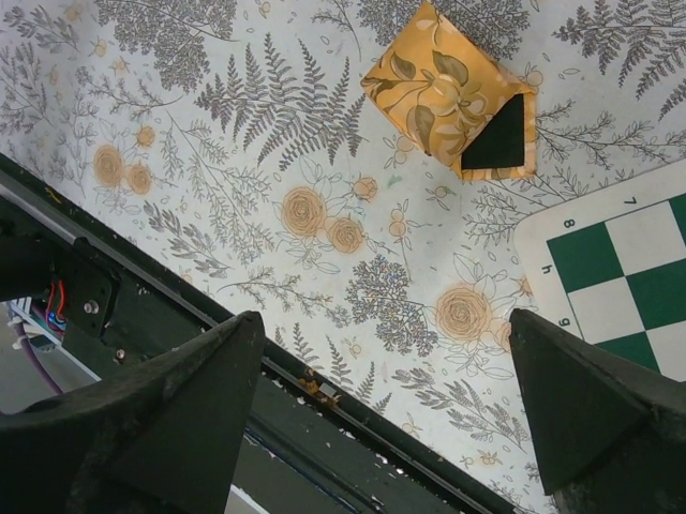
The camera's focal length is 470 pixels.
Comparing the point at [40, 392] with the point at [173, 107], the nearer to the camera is the point at [173, 107].
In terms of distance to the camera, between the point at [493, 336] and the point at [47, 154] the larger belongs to the point at [47, 154].
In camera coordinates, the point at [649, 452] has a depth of 6.5 cm.
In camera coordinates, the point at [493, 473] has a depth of 33.1 cm.
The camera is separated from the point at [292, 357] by 41.0 cm.
